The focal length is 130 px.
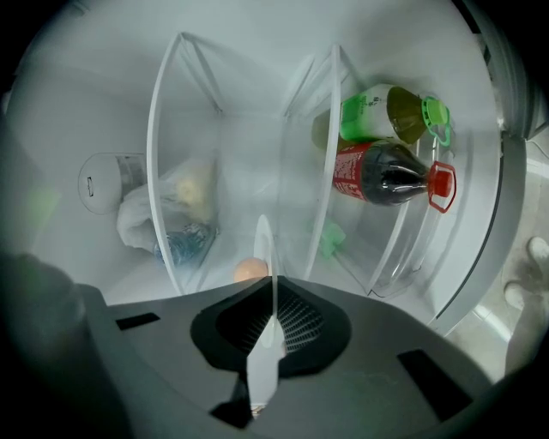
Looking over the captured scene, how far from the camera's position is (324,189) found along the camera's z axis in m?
0.136

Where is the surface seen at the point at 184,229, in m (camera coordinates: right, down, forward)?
(-0.199, 0.028, 0.251)

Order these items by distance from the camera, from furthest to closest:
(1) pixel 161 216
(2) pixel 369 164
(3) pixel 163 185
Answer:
(3) pixel 163 185, (2) pixel 369 164, (1) pixel 161 216

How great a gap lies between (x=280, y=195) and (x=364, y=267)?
0.323 m

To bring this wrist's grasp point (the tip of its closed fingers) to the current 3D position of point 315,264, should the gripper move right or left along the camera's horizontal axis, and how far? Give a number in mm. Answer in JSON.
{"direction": "right", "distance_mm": 114}

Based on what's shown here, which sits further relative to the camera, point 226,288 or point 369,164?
point 369,164

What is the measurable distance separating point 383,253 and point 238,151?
1.445 feet

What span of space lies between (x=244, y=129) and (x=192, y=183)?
0.701 ft

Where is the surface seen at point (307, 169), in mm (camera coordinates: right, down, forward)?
(101, -146, 381)

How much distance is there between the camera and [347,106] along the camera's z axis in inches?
6.55

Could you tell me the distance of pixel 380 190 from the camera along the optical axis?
0.488ft

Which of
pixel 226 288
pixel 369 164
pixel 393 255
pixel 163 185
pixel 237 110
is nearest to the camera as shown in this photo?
pixel 226 288

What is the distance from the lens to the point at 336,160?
0.221m

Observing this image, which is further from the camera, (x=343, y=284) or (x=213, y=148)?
(x=213, y=148)

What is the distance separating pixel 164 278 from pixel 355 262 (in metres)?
0.475

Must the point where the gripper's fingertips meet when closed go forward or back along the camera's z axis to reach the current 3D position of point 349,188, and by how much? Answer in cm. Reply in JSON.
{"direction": "forward", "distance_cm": 9.7}

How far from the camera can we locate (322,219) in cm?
14.6

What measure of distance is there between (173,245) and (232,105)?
0.363 m

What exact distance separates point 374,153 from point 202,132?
411 millimetres

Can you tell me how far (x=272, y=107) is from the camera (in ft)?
0.937

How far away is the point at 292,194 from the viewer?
0.410 m

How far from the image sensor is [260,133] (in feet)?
1.121

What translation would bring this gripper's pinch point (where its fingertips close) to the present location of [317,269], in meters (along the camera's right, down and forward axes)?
(0.116, 0.081, 0.200)

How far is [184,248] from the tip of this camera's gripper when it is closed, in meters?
0.193

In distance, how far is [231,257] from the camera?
31.6cm

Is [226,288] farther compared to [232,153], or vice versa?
[232,153]

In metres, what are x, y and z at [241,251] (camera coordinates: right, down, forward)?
(-0.092, 0.097, 0.347)
